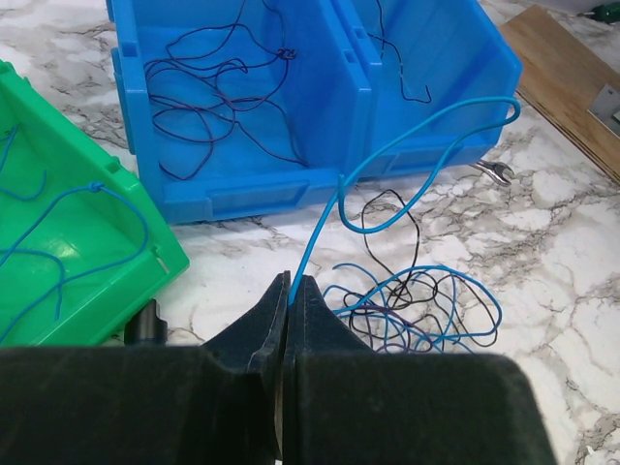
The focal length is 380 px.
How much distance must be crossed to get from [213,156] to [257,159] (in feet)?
0.122

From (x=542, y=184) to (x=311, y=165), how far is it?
0.297 metres

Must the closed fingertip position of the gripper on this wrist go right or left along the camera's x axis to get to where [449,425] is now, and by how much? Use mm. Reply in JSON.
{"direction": "right", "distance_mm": 17}

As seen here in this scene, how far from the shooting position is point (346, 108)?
0.870 ft

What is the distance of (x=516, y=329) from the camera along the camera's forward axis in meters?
0.345

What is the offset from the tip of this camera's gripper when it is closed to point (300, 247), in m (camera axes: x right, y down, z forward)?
(-0.003, -0.010, 0.164)

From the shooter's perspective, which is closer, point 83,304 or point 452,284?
point 83,304

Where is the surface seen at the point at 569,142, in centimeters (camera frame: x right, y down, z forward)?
(34.2, -12.6, 50.1)

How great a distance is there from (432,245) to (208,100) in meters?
0.246

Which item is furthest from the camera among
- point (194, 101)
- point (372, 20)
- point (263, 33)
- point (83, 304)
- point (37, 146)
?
point (372, 20)

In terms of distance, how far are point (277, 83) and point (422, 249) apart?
0.211 m

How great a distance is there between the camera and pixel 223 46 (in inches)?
14.67

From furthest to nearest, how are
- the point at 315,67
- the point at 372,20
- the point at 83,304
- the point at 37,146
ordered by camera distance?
1. the point at 372,20
2. the point at 315,67
3. the point at 37,146
4. the point at 83,304

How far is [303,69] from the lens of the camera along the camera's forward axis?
0.316m

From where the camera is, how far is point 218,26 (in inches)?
14.85

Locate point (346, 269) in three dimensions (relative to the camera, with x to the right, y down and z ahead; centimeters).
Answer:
(2.8, 2.7, 31.8)

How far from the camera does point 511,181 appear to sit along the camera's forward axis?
1.412 ft

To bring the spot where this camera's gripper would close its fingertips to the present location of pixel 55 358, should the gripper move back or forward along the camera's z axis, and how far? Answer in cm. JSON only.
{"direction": "back", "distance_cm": 11.7}

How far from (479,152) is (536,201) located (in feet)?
0.424

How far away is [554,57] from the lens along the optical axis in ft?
1.841

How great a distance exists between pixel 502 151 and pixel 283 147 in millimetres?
274

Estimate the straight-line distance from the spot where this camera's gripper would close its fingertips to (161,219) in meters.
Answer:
0.115

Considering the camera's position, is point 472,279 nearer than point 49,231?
No

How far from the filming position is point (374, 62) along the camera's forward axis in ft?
0.853

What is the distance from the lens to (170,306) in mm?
263

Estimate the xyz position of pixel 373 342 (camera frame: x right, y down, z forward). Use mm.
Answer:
(48, 83, 298)
